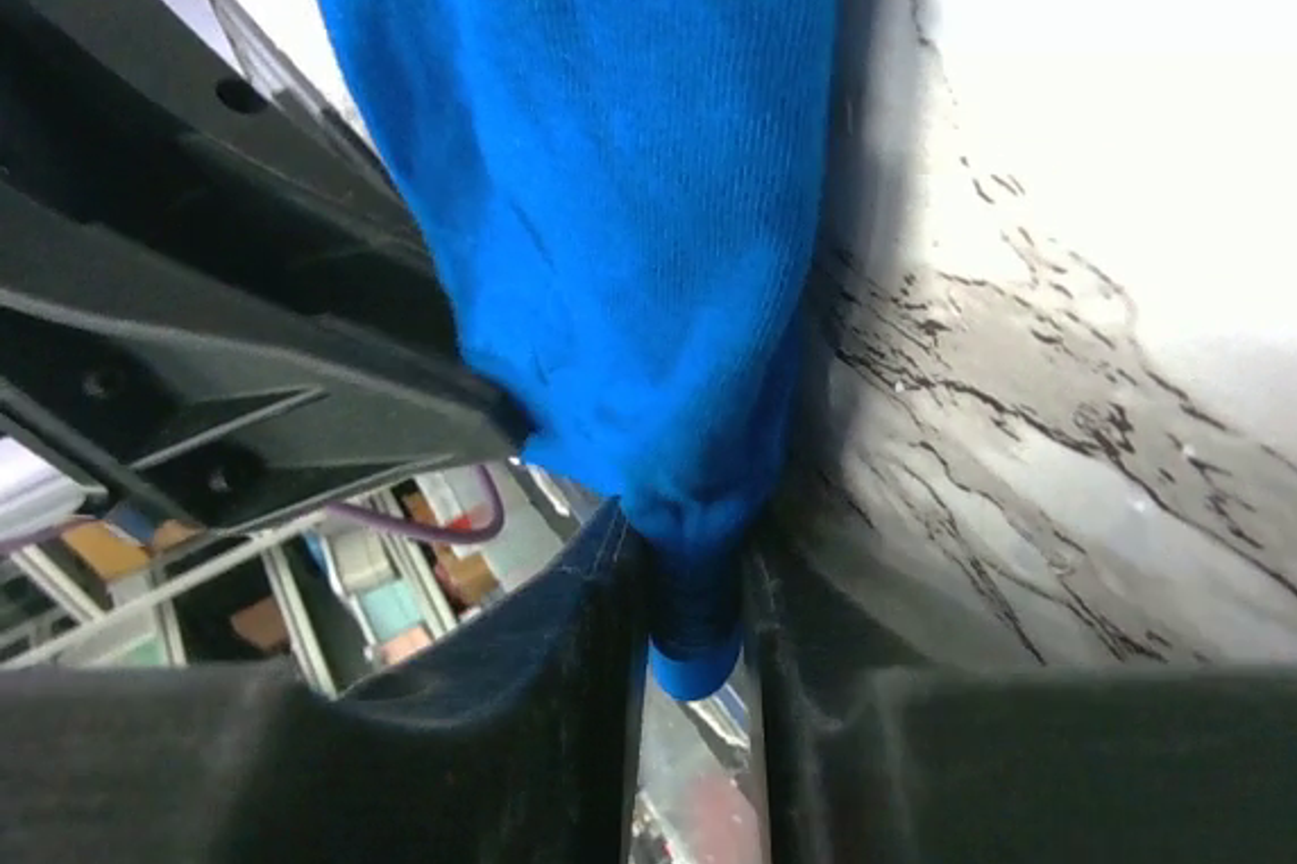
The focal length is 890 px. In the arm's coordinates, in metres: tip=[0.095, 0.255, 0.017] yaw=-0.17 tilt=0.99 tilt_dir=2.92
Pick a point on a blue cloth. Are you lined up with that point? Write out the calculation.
Blue cloth: at (581, 39)
Where the gripper would land if lowered straight down: (741, 491)
Gap right in the picture ≈ 0.005 m, ignoring height (the point only appears left of the landing spot because of the viewpoint)
Gap up in the picture ≈ 0.086 m
Picture right, in the arm's axes = (cos(yaw), sin(yaw)) = (cos(-0.17), sin(-0.17)) = (0.986, -0.169)
Picture up, in the arm's axes = (-sin(yaw), cos(yaw)) = (0.169, 0.986)
Move = gap right × picture right + gap up × picture up = 0.005 × (0.986, -0.169) + 0.086 × (0.169, 0.986) = (0.019, 0.084) m
New position = tip + move = (0.095, 0.255) + (0.019, 0.084) = (0.114, 0.339) m
Distance to move = √(0.019² + 0.084²) = 0.086 m
Lined up (within 0.02 m)? 0.086 ≥ 0.02, so no
